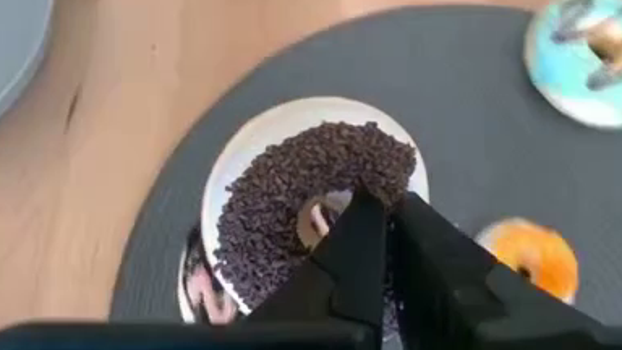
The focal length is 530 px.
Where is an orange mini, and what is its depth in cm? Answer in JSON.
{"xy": [527, 256], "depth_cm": 23.5}
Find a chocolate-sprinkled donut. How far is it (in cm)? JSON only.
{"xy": [315, 196], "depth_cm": 10.6}
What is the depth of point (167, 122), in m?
0.271
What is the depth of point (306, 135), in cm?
10.6
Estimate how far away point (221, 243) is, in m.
0.107
